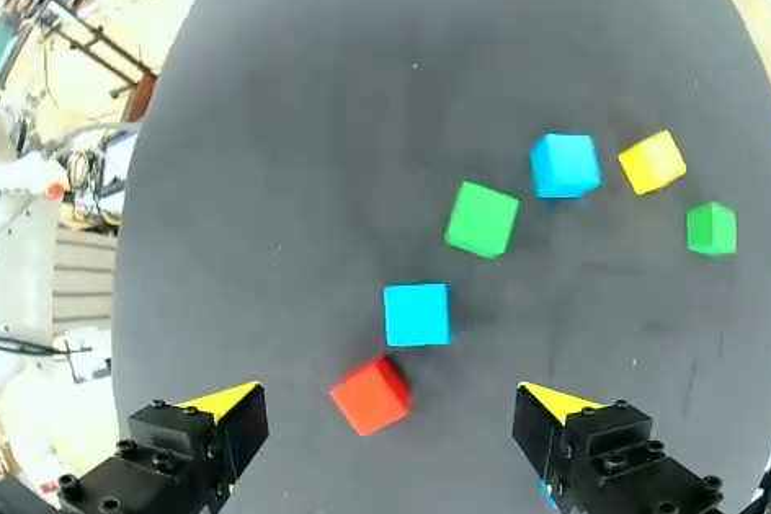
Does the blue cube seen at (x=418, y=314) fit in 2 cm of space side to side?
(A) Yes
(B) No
B
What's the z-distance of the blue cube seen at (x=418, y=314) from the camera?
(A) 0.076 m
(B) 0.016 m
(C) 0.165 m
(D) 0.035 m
C
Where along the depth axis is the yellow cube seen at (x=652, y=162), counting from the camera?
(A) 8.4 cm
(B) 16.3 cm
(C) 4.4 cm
B
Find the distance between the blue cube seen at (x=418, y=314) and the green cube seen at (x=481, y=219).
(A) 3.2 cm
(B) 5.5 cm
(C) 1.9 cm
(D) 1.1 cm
B
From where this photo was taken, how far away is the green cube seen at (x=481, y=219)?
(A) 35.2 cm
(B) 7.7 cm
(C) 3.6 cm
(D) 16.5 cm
D
